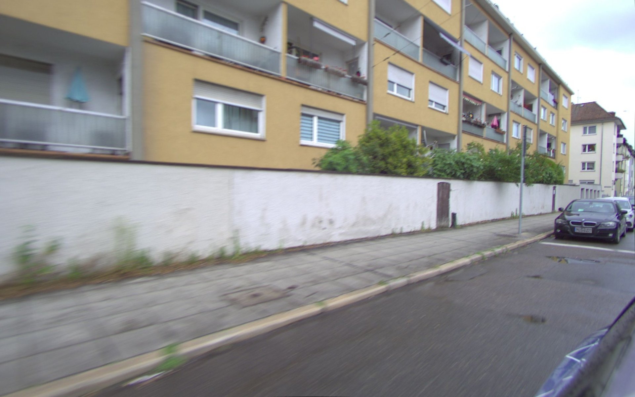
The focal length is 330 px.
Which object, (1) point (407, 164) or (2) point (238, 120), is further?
(1) point (407, 164)

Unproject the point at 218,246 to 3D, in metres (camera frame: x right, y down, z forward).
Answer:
(-1.78, 0.93, 6.14)

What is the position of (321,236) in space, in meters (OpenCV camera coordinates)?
(0.20, 0.97, 8.05)

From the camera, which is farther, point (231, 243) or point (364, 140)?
point (364, 140)

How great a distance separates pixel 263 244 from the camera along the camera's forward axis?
22.6 feet

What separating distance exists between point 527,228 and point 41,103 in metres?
16.3

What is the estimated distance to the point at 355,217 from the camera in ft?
29.1

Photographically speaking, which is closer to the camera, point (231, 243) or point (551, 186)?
point (231, 243)

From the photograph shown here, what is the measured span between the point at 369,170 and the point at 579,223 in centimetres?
747

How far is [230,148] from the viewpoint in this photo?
9.83 meters

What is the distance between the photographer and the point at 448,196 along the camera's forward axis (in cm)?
1269

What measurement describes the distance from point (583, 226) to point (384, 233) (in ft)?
22.9

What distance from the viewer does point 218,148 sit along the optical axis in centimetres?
956

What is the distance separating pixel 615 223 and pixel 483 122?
44.5ft

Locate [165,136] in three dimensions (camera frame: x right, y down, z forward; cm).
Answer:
(-385, -146, 854)

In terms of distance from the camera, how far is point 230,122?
1040 cm

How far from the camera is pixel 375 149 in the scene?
32.6ft

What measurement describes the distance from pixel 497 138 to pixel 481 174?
10.9 meters

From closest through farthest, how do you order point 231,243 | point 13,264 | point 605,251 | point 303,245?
point 13,264
point 231,243
point 303,245
point 605,251

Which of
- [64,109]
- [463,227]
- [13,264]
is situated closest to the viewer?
[13,264]

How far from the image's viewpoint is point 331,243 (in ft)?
26.9

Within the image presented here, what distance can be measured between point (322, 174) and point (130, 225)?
4291mm

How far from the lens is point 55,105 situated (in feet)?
26.7
